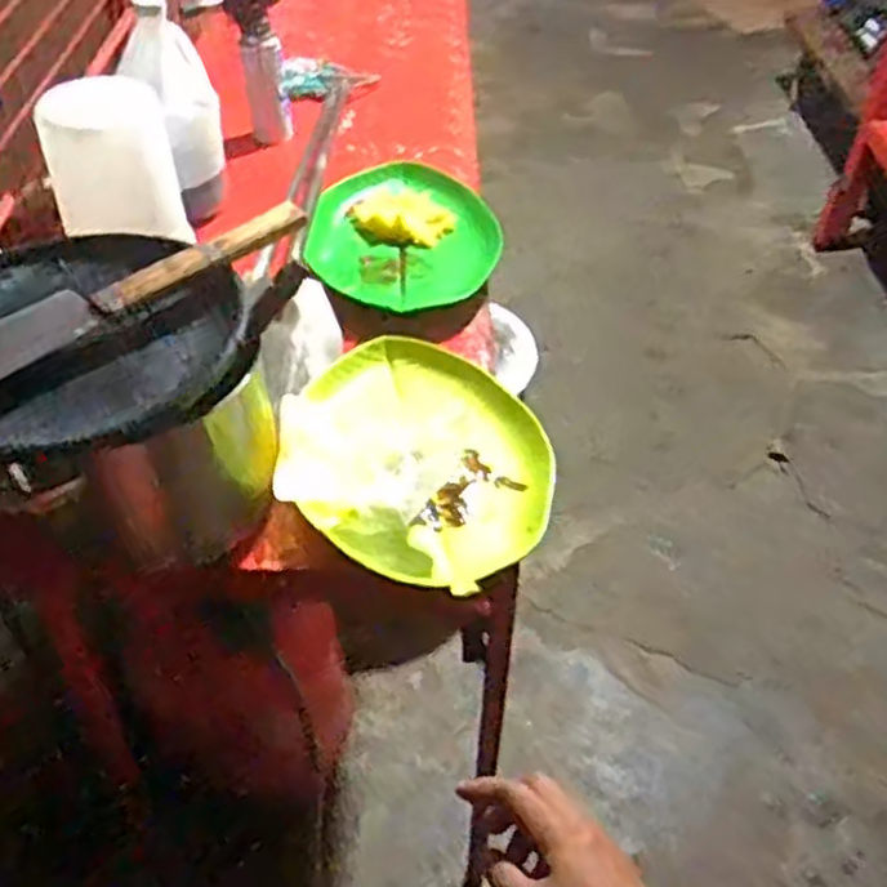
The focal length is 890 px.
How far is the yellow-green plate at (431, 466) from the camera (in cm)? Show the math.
Endpoints: (275, 466), (556, 466)
Actual span ~ 29.1 cm
Span in pixels = 556 - 275 = 281 px
Distance from the camera = focal length * actual span / span in pixels = 890 * 29.1 / 281 = 92.2 cm
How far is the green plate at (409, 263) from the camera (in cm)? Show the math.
Endpoints: (305, 239), (503, 239)
Actual span ~ 27.2 cm
Span in pixels = 503 - 305 = 198 px
Distance from the camera = focal length * actual span / span in pixels = 890 * 27.2 / 198 = 122.3 cm
